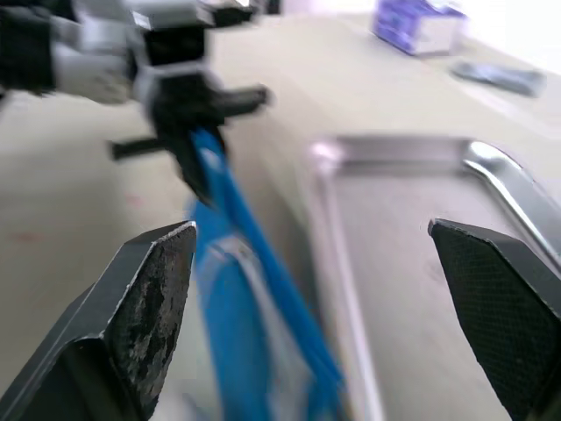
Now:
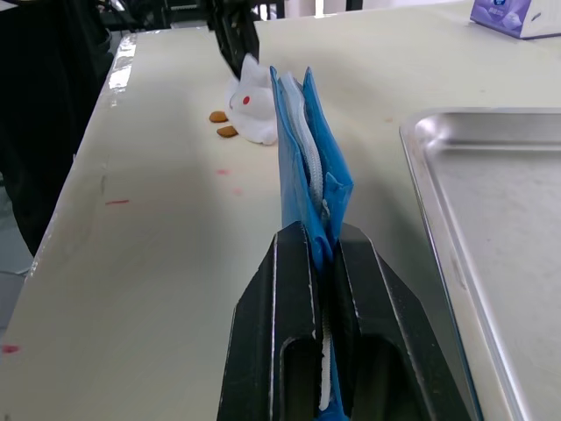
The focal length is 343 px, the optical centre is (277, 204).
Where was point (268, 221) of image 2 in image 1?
hidden
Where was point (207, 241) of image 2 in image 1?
hidden
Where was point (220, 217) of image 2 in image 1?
hidden
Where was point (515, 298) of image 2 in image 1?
[377, 305]
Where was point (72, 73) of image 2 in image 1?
out of view
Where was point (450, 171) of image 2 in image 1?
[338, 192]
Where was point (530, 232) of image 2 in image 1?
[395, 246]
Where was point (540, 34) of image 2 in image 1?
[426, 53]
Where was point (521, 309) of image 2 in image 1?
[380, 314]
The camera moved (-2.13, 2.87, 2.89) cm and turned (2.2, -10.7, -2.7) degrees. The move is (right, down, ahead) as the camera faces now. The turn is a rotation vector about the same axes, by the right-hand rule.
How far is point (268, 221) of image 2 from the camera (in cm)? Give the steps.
Match in image 1: hidden, so can't triangulate
Estimated depth ≈ 22.7 cm
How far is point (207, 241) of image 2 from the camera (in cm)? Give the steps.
Match in image 1: hidden, so can't triangulate
Estimated depth ≈ 21.6 cm
